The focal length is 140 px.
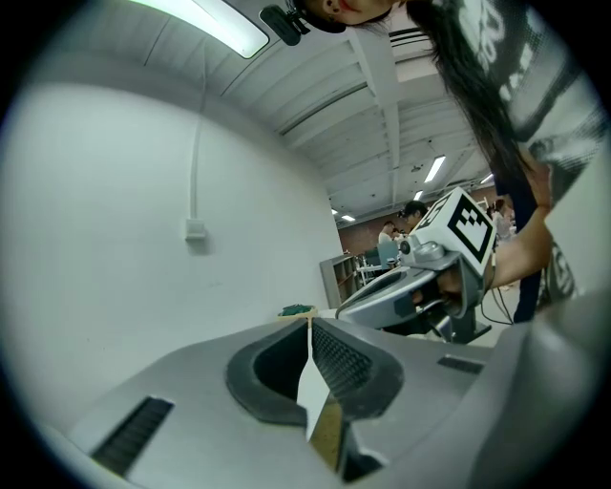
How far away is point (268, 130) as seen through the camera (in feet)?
4.473

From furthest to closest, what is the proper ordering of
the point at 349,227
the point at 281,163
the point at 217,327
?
1. the point at 349,227
2. the point at 281,163
3. the point at 217,327

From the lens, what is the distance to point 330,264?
140.4 centimetres

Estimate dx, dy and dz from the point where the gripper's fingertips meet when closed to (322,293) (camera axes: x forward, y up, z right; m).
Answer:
(1.274, -0.449, 0.154)

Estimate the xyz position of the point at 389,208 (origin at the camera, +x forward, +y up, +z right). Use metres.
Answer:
(4.453, 1.180, 2.830)

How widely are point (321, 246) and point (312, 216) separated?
371 millimetres

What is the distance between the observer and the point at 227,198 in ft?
2.600

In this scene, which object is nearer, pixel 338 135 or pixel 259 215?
pixel 259 215

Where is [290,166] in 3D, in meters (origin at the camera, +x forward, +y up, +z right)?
(1.549, 0.888, -0.176)

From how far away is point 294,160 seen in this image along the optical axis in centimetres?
167.0

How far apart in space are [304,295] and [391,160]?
2882mm

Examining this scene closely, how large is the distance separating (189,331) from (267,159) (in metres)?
1.409

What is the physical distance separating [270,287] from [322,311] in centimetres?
37.9

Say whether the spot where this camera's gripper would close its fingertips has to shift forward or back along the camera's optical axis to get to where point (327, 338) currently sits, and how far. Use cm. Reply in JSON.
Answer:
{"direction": "back", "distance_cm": 2.9}

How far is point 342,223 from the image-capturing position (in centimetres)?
458.2

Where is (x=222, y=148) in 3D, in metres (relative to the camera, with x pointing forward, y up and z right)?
(0.818, 0.662, -0.578)

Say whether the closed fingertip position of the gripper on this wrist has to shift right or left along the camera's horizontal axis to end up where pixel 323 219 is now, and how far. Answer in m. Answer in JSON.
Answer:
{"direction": "right", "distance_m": 0.220}

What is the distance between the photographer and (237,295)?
69.8cm

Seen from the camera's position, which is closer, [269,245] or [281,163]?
[269,245]

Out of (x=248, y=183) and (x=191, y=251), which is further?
(x=248, y=183)

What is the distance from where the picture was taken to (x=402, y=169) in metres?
2.721

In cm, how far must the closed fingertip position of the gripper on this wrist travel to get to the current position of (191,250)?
70.4

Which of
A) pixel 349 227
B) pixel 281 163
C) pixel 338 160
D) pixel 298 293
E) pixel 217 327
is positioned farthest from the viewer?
pixel 349 227

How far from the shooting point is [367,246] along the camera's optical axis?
4.638 meters

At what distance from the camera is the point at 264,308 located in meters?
0.814

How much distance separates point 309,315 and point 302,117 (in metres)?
1.926

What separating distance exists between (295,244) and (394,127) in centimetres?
199.6
